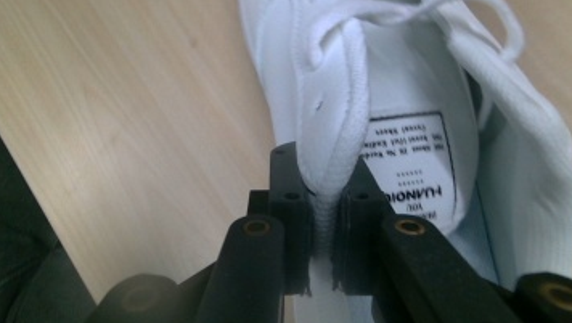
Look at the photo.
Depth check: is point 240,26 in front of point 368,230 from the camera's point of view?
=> No
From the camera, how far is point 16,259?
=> Approximately 0.361 meters
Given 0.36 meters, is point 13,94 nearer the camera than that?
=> Yes
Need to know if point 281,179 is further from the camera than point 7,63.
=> No
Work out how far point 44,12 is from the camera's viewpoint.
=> Approximately 0.242 meters
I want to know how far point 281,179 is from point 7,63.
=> Approximately 0.263 meters
